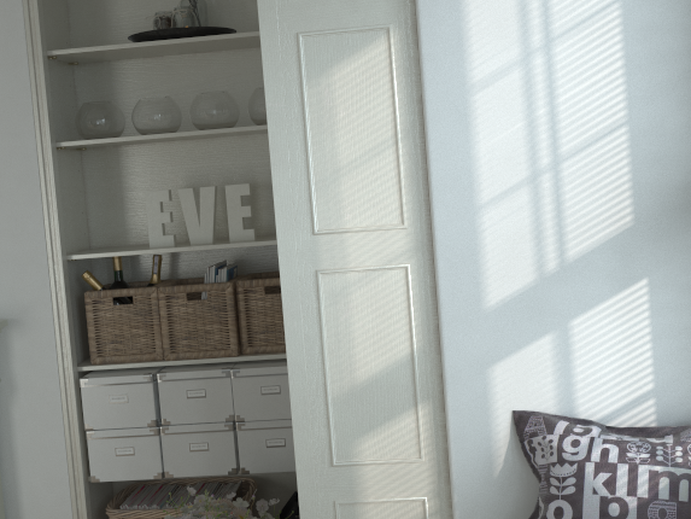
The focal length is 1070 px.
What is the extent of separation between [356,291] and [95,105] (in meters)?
1.58

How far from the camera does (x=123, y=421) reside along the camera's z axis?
3.81 meters

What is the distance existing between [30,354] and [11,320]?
0.46 ft

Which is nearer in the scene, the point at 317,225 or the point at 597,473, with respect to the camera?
the point at 597,473

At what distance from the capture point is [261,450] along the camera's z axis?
12.4ft

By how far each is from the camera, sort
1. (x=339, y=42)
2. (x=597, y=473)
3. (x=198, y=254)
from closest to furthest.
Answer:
(x=597, y=473) → (x=339, y=42) → (x=198, y=254)

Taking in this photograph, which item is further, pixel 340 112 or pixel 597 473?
pixel 340 112

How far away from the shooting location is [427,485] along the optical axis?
2.79 m

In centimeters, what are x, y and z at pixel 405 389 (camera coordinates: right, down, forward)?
(16, 33, 277)

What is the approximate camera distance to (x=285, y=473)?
420 cm

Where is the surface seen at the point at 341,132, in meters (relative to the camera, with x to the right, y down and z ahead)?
(-0.01, -0.32, 2.72)

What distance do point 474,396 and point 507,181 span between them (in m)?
0.55

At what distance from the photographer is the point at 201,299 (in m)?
3.85

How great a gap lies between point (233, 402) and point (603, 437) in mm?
1573

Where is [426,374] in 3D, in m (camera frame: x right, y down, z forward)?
(0.21, 0.30, 2.76)

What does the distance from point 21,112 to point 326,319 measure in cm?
164

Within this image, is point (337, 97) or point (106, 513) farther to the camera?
point (106, 513)

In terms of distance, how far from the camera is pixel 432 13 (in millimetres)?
2642

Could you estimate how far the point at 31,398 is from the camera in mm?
3867

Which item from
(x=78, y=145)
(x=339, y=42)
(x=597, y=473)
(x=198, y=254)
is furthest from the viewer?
(x=198, y=254)

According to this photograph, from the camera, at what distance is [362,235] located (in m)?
2.74

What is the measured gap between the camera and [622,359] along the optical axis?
2.68m

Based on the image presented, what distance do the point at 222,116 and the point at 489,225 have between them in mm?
1459
